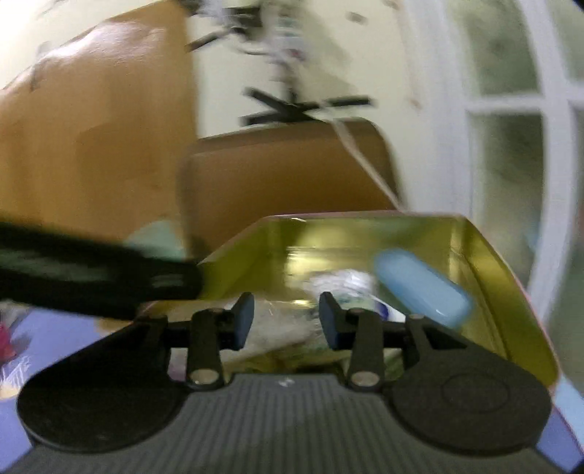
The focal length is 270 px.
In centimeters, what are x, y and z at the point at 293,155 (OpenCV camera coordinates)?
(1.5, -12.3, 42.0)

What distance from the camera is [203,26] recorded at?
36.9 centimetres

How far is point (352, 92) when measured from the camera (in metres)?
0.42

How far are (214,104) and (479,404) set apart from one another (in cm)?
48.9

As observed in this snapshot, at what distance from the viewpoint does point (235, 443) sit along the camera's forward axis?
0.04 metres

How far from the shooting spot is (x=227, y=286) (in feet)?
1.09

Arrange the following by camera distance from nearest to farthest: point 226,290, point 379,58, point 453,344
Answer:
point 453,344
point 226,290
point 379,58

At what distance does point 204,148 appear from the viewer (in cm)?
43.2

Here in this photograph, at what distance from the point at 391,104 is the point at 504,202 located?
0.26m

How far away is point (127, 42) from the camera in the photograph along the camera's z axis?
357 mm

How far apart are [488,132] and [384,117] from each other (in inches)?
7.57

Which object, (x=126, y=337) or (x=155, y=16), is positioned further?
(x=155, y=16)

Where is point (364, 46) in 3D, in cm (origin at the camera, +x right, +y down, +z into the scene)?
(14.8, -34.3, 39.6)

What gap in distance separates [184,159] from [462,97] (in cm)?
49.9

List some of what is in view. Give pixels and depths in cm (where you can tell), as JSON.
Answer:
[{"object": "open gold tin", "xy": [365, 229], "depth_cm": 38.9}, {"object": "light blue oblong case", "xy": [423, 287], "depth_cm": 24.8}, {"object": "clear plastic bag", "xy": [281, 324]}]

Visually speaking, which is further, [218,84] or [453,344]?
[218,84]

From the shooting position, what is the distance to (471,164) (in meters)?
0.38

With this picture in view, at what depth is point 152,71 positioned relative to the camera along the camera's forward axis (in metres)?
0.38
